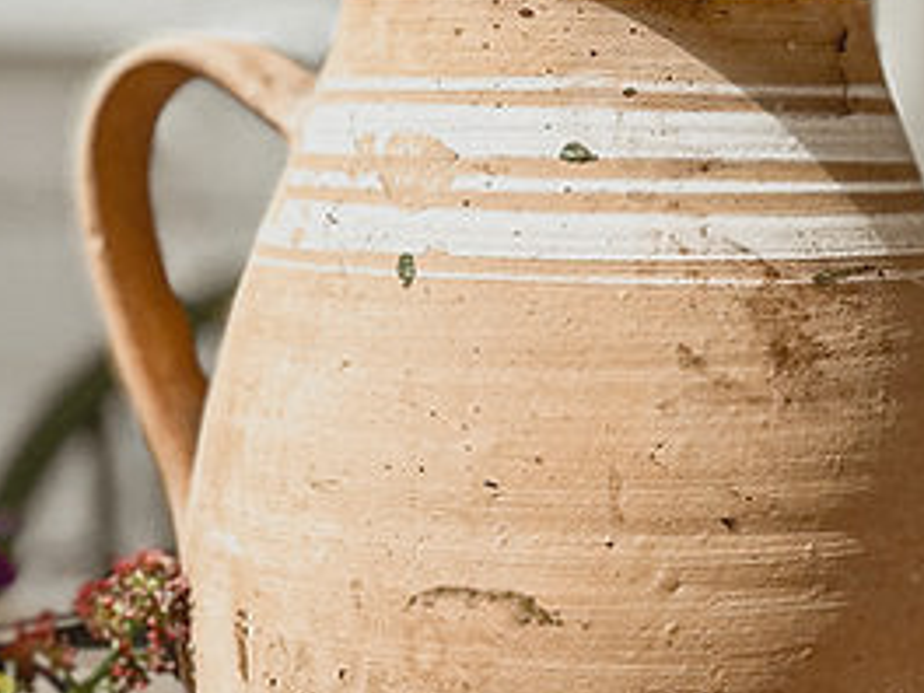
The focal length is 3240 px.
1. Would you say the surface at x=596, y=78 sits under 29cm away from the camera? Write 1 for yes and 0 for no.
0
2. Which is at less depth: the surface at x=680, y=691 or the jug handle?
surface at x=680, y=691
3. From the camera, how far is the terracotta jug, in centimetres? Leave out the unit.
57.7
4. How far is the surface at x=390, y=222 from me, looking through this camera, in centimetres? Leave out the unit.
59.9
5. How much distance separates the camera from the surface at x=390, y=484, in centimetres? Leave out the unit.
58.7
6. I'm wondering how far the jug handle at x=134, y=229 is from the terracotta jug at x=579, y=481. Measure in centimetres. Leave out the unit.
15.8
